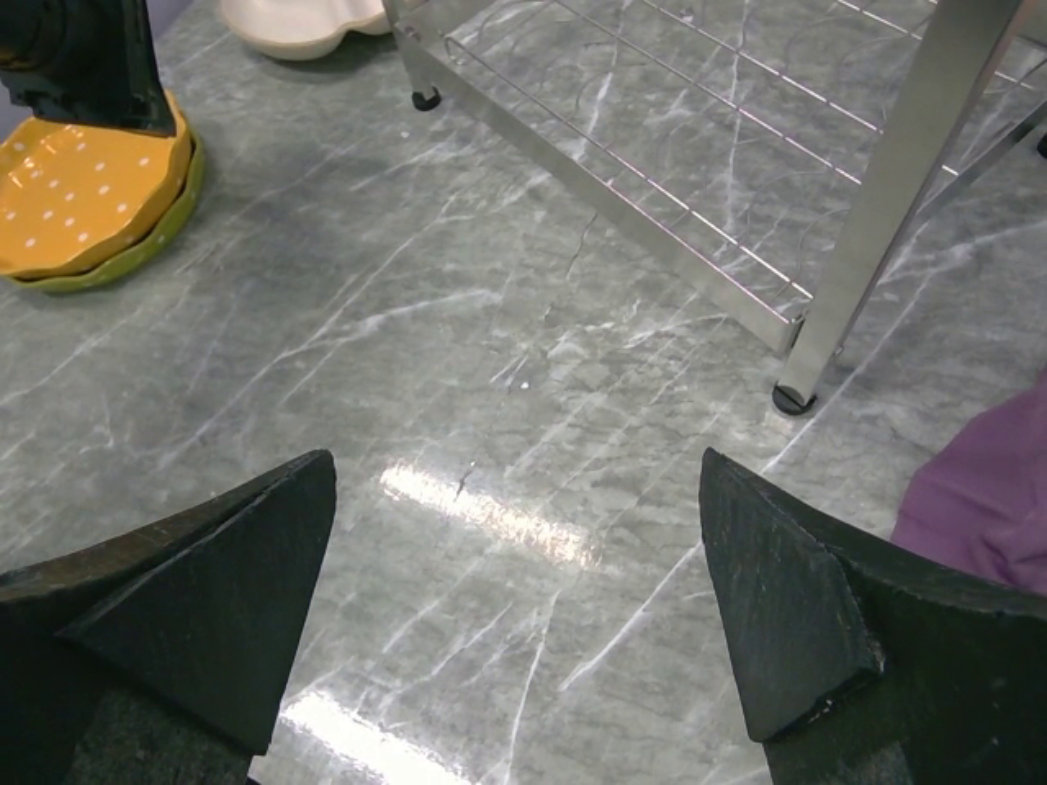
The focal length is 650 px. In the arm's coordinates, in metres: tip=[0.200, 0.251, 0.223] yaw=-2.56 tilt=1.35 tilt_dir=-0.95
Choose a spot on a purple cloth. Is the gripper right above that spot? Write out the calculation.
Purple cloth: at (972, 515)
Where the gripper would land: (603, 607)
Error right in the image: about 0.186 m
Error up in the image: about 0.037 m
Image right, in the arm's axes = (cos(yaw), sin(yaw)) = (cos(-2.56), sin(-2.56)) = (-0.836, -0.549)
Image up, in the arm's axes = (-sin(yaw), cos(yaw)) = (0.549, -0.836)
Move = error right * image right + error up * image up = 0.186 * (-0.836, -0.549) + 0.037 * (0.549, -0.836) = (-0.135, -0.133) m
New position = tip + move = (0.200, 0.251) + (-0.135, -0.133) = (0.065, 0.118) m
Distance to move = sqrt((-0.135)^2 + (-0.133)^2) = 0.190 m
Lined up (within 0.02 m)? 0.190 >= 0.02, so no
